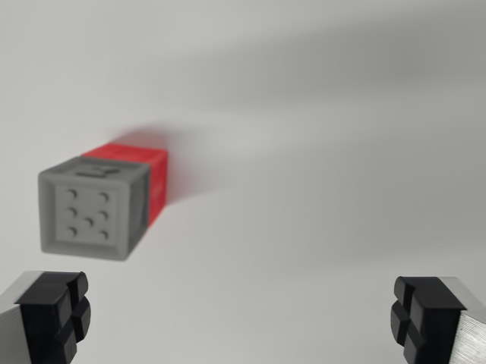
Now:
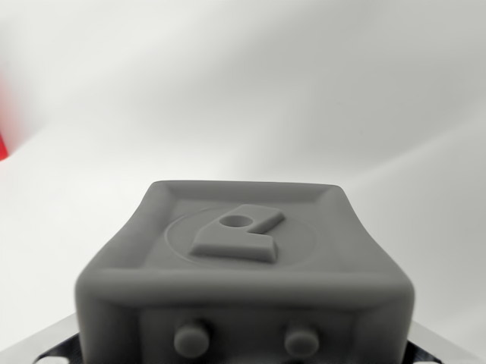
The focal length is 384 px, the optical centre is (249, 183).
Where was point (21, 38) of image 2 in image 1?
[200, 149]
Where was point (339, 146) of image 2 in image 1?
[350, 258]
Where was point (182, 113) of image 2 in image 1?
[270, 214]
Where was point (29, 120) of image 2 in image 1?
[184, 191]
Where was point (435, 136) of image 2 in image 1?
[403, 269]
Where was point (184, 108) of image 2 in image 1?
[273, 211]
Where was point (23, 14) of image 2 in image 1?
[207, 138]
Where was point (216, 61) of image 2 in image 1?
[299, 194]
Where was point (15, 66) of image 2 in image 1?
[190, 162]
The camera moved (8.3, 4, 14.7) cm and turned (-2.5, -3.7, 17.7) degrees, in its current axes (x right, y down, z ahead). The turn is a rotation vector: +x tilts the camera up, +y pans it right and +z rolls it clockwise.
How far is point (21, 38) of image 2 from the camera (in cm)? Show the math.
Match in image 1: (200, 149)
Lens distortion: small
Without the rotation = (200, 149) rotated by (2.5, 3.7, -17.7) degrees = (214, 145)
Shift in x = 214 − 21 = 193 px
Pixels from centre = 214 − 249 = -35 px
Depth = (focal length × move right − pixels from centre × move ahead) ÷ shift = (384 × 8.3 − (-35) × 14.7) ÷ 193 = (3187.2 − (-514.5)) ÷ 193 = 3701.7 ÷ 193 = 19.2 cm
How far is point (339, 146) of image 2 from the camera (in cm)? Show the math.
Match in image 1: (350, 258)
Lens distortion: small
Without the rotation = (350, 258) rotated by (2.5, 3.7, -17.7) degrees = (392, 204)
Shift in y = 204 − 146 = 58 px
Pixels from centre = 204 − 183 = 21 px
Depth = (focal length × move down − pixels from centre × move ahead) ÷ shift = (384 × 4 − 21 × 14.7) ÷ 58 = (1536 − 308.7) ÷ 58 = 1227.3 ÷ 58 = 21.2 cm
